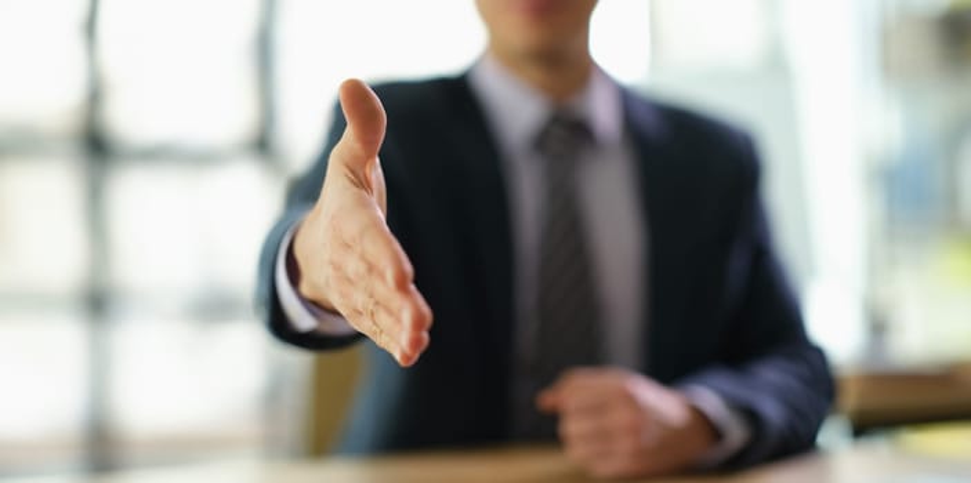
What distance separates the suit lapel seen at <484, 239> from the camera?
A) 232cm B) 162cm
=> B
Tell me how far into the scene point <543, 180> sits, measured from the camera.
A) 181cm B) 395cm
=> A
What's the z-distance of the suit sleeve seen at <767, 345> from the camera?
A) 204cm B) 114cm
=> A
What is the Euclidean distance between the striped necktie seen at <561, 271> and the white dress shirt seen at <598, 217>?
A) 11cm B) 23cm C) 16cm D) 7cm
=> D
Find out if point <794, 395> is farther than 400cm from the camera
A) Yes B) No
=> B
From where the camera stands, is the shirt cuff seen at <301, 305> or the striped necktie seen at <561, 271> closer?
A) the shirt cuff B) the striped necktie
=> A
